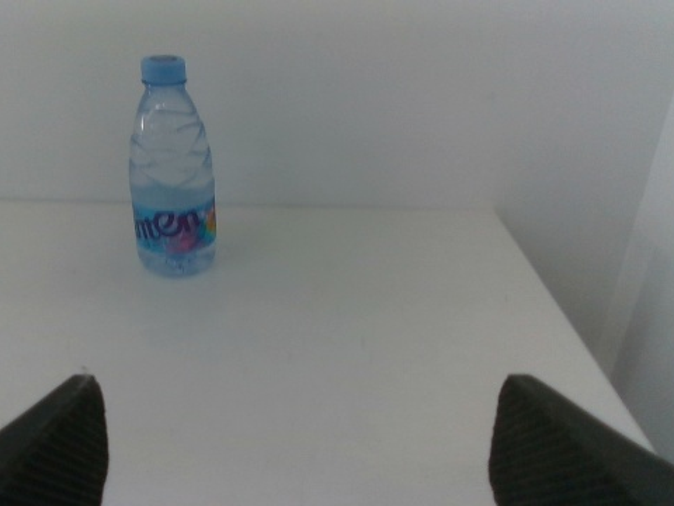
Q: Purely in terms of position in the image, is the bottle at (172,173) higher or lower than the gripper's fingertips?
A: higher
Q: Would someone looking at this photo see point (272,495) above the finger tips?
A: no
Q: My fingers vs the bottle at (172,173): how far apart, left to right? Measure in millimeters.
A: left: 79 mm
